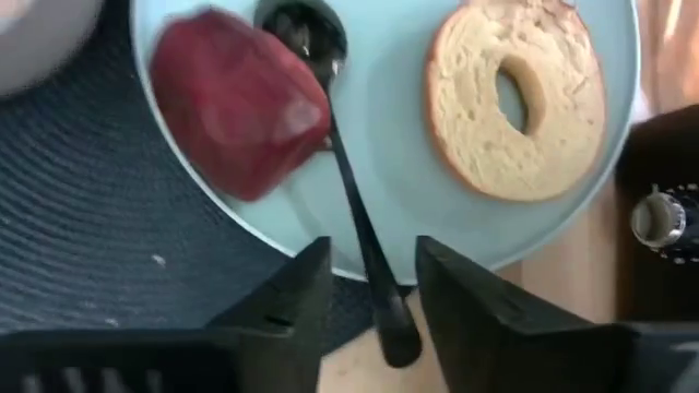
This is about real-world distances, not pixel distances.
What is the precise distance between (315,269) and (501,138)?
134 mm

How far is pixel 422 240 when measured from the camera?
4.02 inches

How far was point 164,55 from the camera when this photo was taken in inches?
5.16

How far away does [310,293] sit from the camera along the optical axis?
0.231ft

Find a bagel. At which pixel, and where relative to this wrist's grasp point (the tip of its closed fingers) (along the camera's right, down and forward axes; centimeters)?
[514, 100], offset (7.8, -6.8, 7.7)

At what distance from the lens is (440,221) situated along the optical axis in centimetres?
18.3

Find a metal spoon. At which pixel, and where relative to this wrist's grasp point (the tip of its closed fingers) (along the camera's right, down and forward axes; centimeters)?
(350, 187), offset (-0.9, -2.2, 6.4)

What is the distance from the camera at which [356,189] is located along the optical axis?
175 mm

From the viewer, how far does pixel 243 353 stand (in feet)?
0.123

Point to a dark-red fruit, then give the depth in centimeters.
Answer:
[236,104], 12.7 centimeters

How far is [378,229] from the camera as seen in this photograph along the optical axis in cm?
17.9

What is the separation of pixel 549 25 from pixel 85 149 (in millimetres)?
240

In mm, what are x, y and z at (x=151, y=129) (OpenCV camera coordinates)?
(-98, -33, 176)

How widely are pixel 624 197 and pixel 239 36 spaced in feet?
0.716

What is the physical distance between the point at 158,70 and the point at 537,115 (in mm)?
175

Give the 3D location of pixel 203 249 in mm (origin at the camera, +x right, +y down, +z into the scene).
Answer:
(-71, 27, 175)

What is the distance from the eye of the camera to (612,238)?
0.205 m
